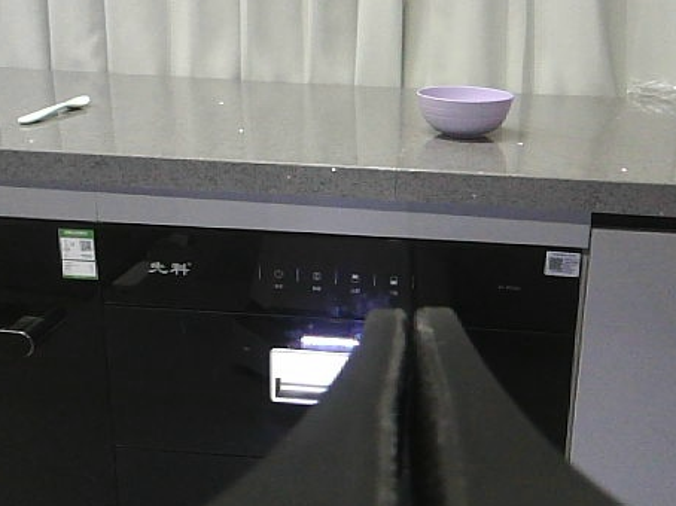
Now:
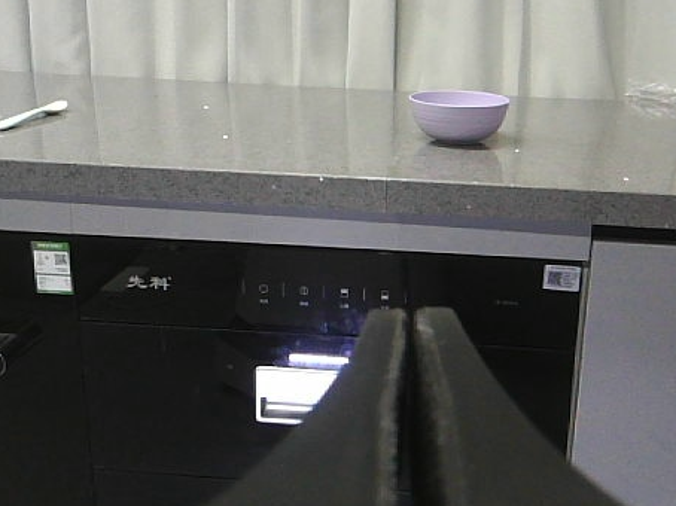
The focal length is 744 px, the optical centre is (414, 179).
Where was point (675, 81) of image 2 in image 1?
[674, 78]
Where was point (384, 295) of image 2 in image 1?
[393, 280]
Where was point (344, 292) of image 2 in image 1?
[355, 278]
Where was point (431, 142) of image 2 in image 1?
[437, 135]
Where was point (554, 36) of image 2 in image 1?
[557, 35]
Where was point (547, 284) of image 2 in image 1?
[548, 271]
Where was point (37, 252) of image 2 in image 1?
[64, 239]
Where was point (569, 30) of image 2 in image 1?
[572, 29]
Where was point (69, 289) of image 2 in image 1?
[93, 274]
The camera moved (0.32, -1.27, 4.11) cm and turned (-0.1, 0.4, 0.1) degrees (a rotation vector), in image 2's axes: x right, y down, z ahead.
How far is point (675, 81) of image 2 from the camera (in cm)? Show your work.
In image 1: (674, 78)
Lens distortion: small
Without the rotation = (674, 78) rotated by (0.1, -0.4, -0.1) degrees = (668, 76)
Shift in x = 668 - 675 = -7 px, too small to triangulate
Depth ≈ 138.5 cm
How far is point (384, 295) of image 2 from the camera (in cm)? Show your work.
In image 1: (393, 280)
Lens distortion: small
Without the rotation = (393, 280) rotated by (0.1, -0.4, -0.1) degrees = (388, 279)
Shift in y = 279 - 295 = -16 px
Pixels from centre = 279 - 179 = 100 px
Depth = (focal length × move down - pixels from centre × move ahead) / shift = (744 × (-1.27) - 100 × 4.11) / (-16) = (-944.88 - 411) / (-16) = -1355.88 / (-16) = 84.7 cm
